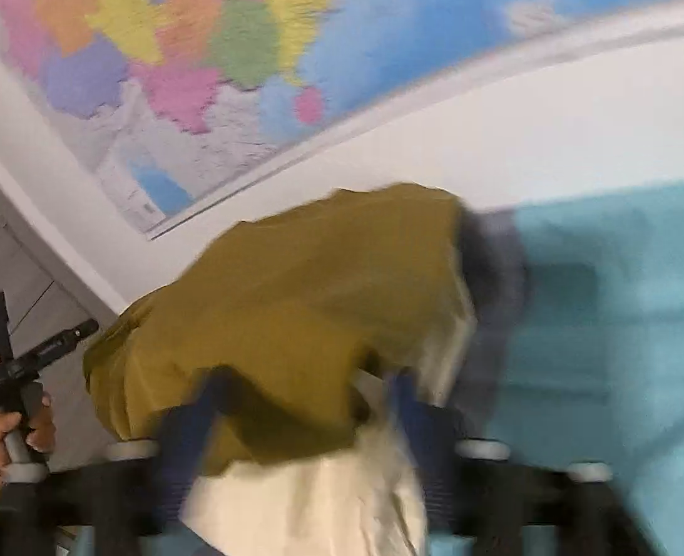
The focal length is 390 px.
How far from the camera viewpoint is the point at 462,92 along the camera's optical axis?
0.234 m

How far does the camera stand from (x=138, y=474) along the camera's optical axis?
0.061 metres

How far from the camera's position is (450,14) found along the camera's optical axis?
184 mm

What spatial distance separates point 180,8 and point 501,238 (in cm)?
32.9

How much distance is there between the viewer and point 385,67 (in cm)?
24.1

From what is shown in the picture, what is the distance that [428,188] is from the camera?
0.314m

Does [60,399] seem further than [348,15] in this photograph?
Yes

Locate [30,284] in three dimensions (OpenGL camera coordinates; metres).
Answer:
(-1.142, -0.019, -1.088)

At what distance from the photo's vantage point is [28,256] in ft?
3.549

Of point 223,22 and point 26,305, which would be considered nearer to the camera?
point 223,22

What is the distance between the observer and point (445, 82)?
233 millimetres

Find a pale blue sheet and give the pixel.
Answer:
(647, 345)

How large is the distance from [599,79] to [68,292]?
156.2cm

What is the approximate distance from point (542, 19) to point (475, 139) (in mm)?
115

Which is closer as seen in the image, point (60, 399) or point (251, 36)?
point (251, 36)

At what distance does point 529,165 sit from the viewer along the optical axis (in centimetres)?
25.7

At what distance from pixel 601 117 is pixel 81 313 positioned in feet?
5.125

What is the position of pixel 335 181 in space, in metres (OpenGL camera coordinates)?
(-0.005, 0.095, -0.373)
